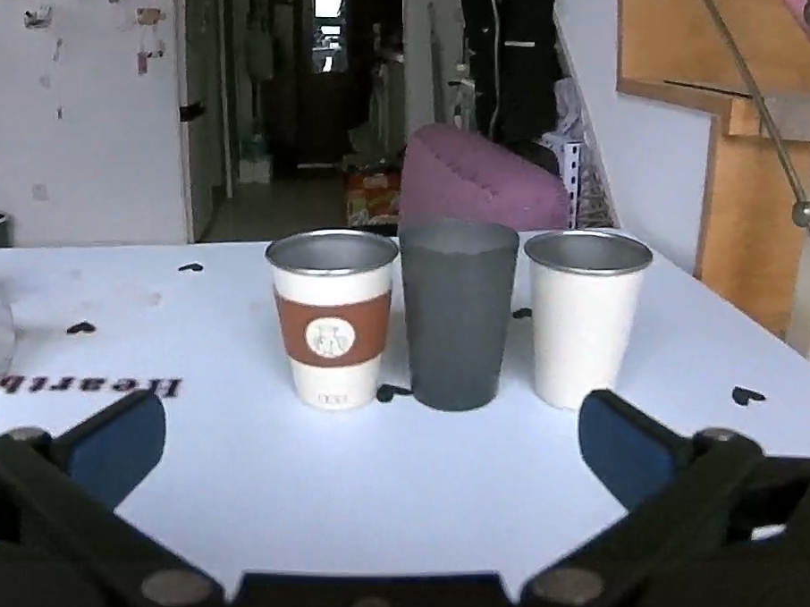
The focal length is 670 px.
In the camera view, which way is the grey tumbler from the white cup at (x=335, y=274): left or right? right
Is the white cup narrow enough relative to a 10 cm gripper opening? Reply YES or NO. YES
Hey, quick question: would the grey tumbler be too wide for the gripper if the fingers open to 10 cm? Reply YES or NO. NO
